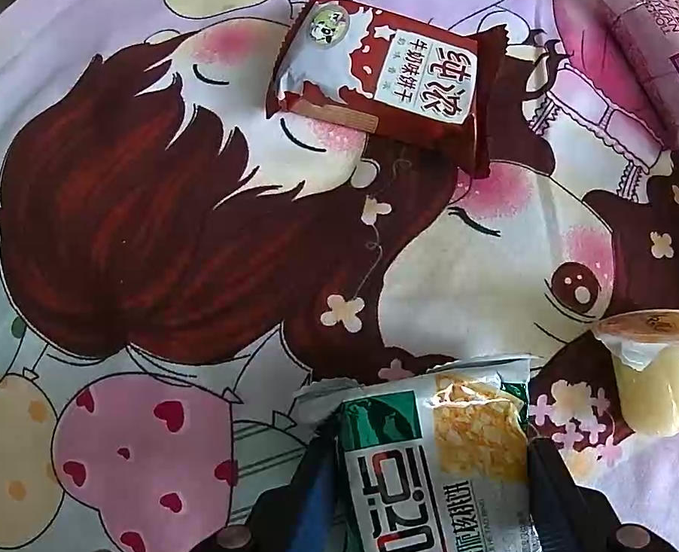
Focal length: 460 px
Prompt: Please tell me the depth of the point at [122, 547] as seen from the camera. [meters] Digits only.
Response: 0.111

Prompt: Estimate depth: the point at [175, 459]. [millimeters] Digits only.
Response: 120

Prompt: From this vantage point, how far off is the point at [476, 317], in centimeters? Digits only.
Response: 13.7

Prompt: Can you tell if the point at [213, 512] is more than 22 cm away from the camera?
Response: Nope.

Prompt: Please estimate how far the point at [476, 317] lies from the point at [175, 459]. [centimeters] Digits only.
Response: 10.0

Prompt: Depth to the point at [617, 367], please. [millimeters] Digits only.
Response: 121

